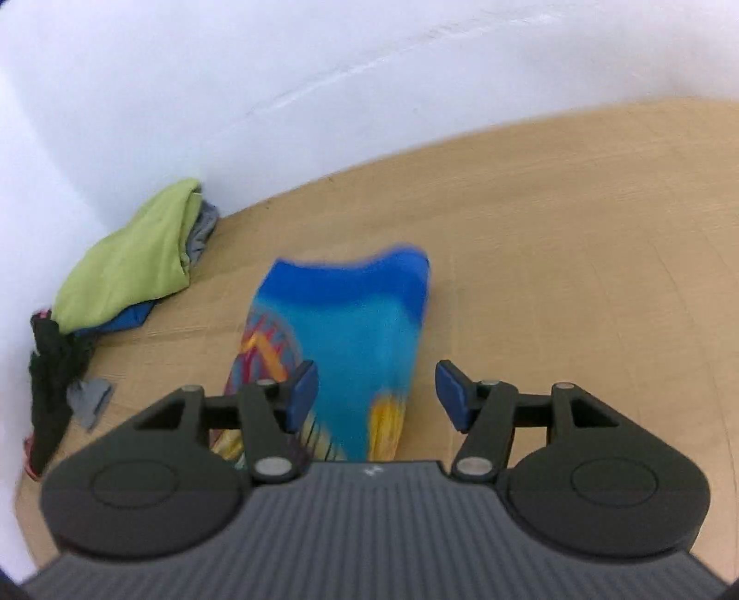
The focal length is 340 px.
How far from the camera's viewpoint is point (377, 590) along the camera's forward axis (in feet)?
0.122

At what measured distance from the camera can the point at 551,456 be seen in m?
0.060

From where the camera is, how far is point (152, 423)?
72 mm

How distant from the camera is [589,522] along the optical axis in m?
0.043

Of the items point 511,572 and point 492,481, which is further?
point 492,481

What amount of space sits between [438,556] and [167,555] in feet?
0.141

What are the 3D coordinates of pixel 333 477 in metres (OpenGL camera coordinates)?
(-0.008, -0.030, -0.059)

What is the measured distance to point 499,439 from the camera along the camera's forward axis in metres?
0.071

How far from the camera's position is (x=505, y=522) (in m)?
0.047

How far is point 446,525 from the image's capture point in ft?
0.156

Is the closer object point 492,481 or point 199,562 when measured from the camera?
point 199,562

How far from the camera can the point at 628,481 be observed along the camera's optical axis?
0.049 meters

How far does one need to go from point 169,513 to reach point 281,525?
21 millimetres

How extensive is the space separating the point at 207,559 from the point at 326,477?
1.08 inches

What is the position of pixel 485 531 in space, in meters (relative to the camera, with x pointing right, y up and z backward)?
(0.017, -0.034, -0.045)

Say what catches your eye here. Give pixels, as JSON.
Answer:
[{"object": "white wall", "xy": [231, 93]}]
